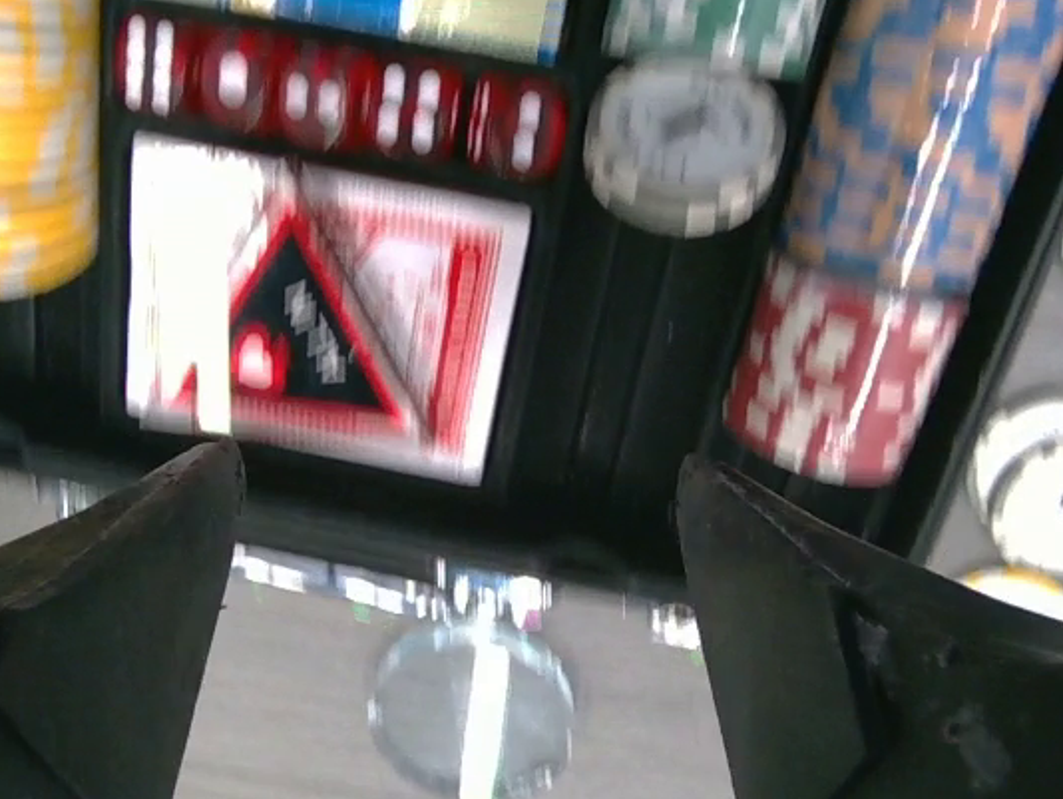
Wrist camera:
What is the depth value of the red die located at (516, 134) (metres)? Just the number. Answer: 0.181
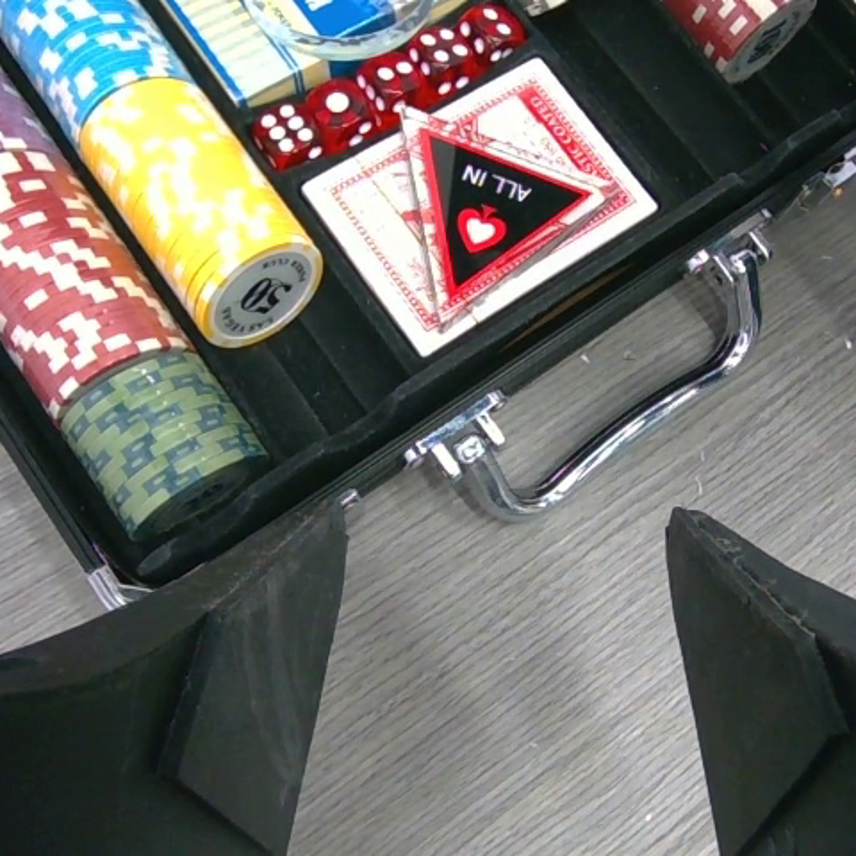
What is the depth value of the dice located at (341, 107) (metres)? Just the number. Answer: 0.235
